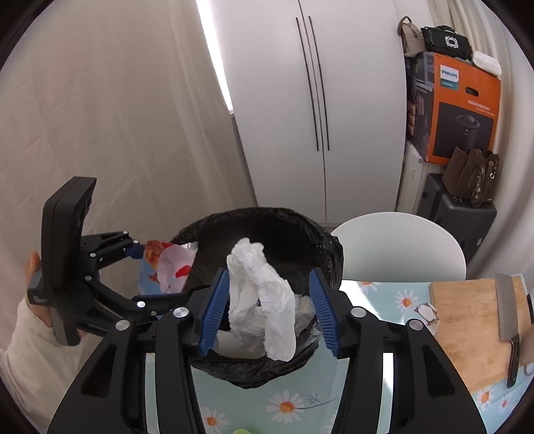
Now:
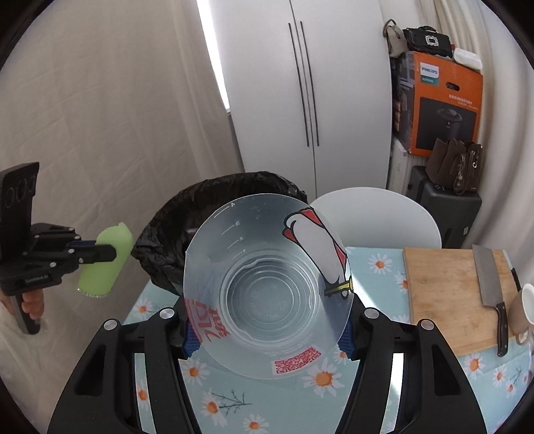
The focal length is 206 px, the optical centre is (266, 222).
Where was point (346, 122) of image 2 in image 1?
[359, 125]
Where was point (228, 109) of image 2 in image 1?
[231, 111]
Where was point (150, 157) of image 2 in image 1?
[147, 170]
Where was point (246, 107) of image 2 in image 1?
[251, 109]
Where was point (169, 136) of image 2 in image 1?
[167, 145]
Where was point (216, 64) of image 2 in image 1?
[217, 62]
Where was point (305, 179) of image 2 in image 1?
[314, 186]
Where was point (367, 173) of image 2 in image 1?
[379, 178]
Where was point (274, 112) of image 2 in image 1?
[281, 114]
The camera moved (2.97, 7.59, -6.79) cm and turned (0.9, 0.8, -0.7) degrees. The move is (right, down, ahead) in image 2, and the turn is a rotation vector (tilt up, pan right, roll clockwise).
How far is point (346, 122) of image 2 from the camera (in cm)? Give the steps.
Match in image 1: (359, 125)
Lens distortion: too large to triangulate
Estimated depth ≈ 103.4 cm
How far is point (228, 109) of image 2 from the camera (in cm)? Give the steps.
Match in image 1: (231, 111)
Lens distortion: too large to triangulate
Estimated depth ≈ 117.6 cm
